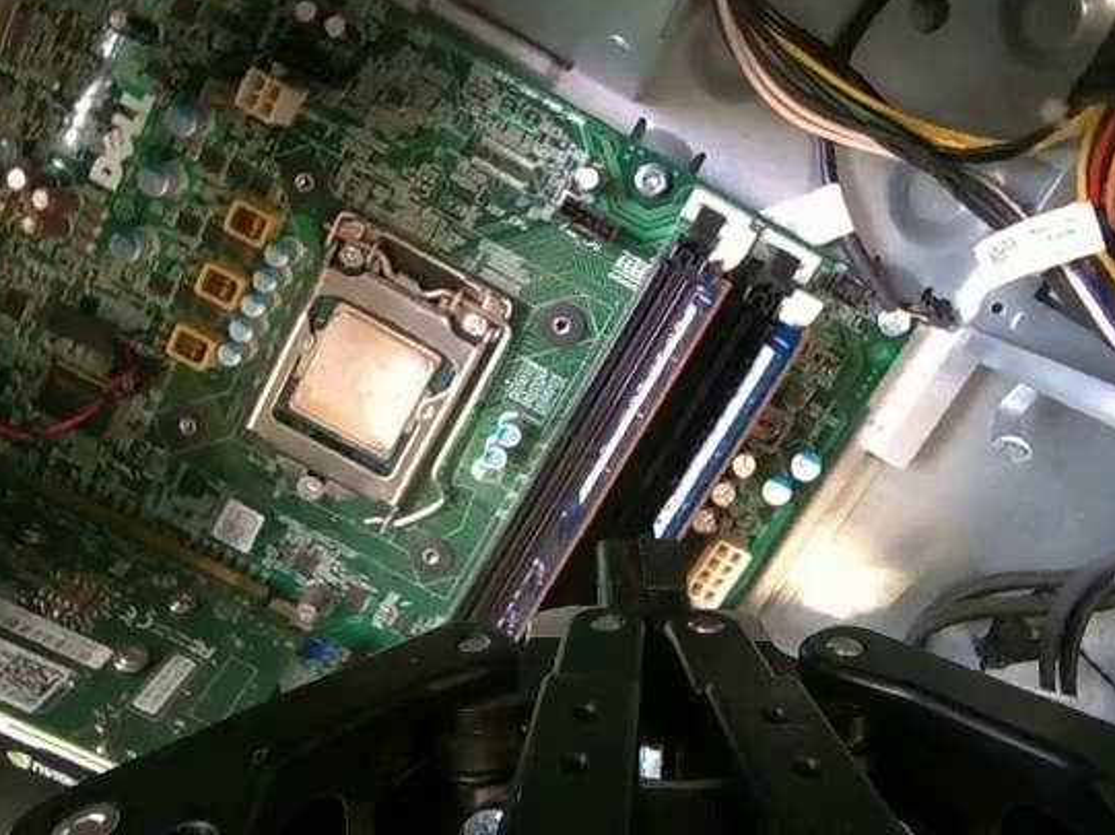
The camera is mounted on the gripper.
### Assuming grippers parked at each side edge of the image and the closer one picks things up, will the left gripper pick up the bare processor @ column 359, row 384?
yes

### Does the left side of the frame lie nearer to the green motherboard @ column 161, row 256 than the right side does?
yes

